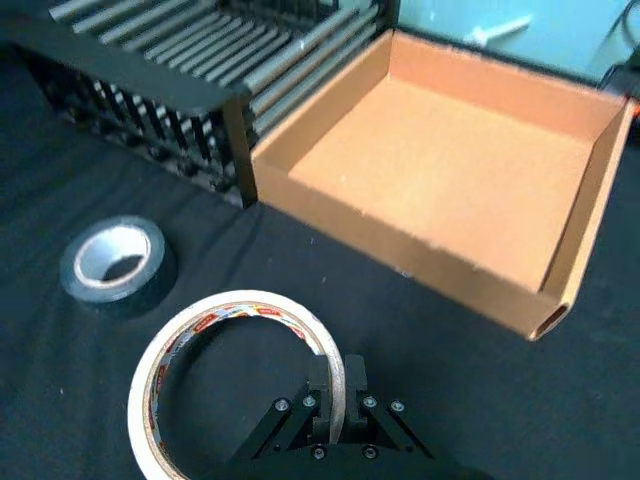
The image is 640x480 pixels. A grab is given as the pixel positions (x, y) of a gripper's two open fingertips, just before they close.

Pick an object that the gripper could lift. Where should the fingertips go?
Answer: [[70, 321], [189, 257]]

